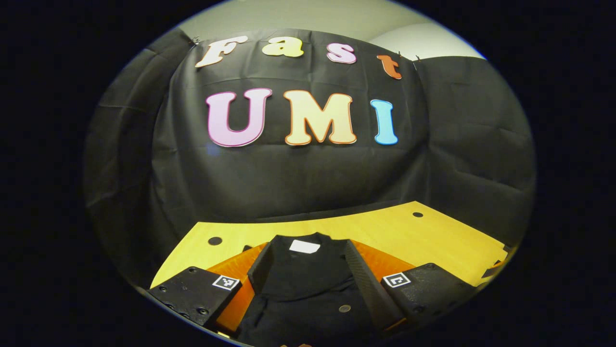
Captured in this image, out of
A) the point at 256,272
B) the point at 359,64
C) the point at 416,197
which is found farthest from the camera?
the point at 416,197

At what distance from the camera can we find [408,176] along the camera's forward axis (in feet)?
2.566

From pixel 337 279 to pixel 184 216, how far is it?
755 mm

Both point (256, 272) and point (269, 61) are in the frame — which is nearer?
point (256, 272)

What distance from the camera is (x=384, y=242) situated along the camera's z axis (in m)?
0.369

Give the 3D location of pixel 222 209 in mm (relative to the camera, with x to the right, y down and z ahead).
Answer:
(-381, 176, 589)

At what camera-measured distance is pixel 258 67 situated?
21.01 inches

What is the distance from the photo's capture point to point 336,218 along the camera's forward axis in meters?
0.542

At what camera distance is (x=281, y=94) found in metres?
0.584

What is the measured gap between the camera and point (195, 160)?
0.534 m

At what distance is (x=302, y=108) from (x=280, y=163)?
11.50 inches

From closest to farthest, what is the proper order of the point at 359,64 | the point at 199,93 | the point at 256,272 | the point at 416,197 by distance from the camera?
the point at 256,272
the point at 199,93
the point at 359,64
the point at 416,197

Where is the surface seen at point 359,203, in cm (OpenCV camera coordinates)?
(26.7, 16.4, 74.2)

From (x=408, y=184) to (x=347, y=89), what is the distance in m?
0.708

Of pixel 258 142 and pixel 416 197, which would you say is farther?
pixel 416 197

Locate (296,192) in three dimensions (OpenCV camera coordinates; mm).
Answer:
(-51, 86, 659)

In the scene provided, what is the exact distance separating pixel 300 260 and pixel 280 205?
350mm

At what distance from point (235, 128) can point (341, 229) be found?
0.603 metres

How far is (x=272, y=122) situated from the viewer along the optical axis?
59.3 centimetres

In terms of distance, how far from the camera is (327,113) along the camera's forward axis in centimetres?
64.5

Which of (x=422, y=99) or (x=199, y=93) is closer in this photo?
(x=199, y=93)

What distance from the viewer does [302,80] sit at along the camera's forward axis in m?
0.600

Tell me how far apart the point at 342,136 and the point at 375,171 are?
0.267 metres
